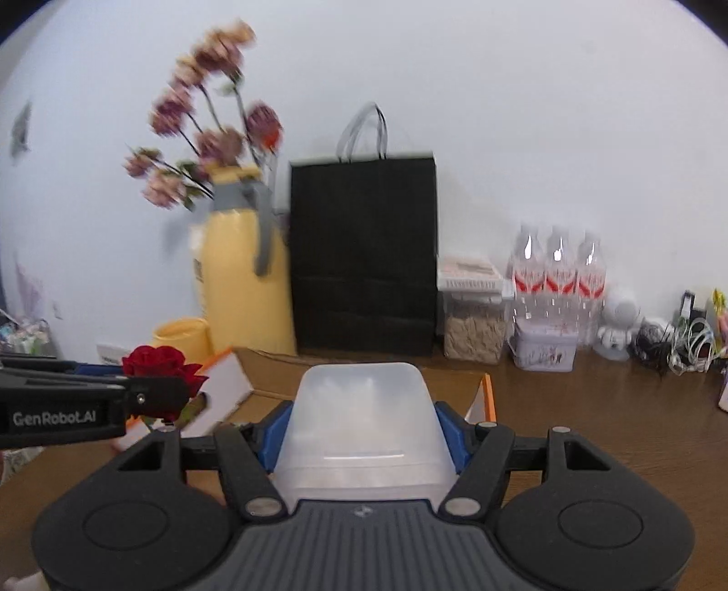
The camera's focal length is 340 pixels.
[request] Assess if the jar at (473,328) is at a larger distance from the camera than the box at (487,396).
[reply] yes
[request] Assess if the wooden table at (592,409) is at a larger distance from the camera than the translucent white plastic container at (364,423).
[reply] yes
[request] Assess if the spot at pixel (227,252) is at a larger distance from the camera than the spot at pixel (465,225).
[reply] no
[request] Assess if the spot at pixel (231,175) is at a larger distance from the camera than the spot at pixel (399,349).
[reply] no
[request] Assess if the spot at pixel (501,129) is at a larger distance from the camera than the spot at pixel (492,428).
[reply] yes
